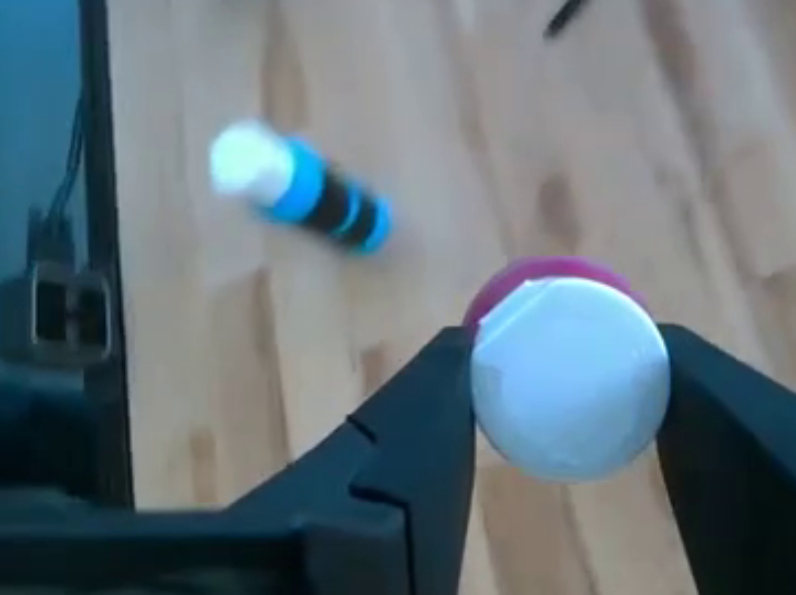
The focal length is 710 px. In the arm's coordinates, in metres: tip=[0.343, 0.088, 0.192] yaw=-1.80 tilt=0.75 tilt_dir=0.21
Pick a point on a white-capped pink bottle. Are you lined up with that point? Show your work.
White-capped pink bottle: at (569, 373)
Where the gripper would land if lowered vertically: (571, 349)
Gap right in the image ≈ 0.004 m
Gap up in the image ≈ -0.004 m
Image right, in the arm's axes = (cos(yaw), sin(yaw)) = (cos(-1.80), sin(-1.80)) = (-0.227, -0.974)
Image up, in the arm's axes = (-sin(yaw), cos(yaw)) = (0.974, -0.227)
Move = gap right * image right + gap up * image up = 0.004 * (-0.227, -0.974) + (-0.004) * (0.974, -0.227) = (-0.005, -0.003) m
New position = tip + move = (0.343, 0.088) + (-0.005, -0.003) = (0.338, 0.085) m
Length of the move = sqrt((-0.005)^2 + (-0.003)^2) = 0.006 m
Lined up (within 0.02 m)? 0.006 < 0.02, so yes
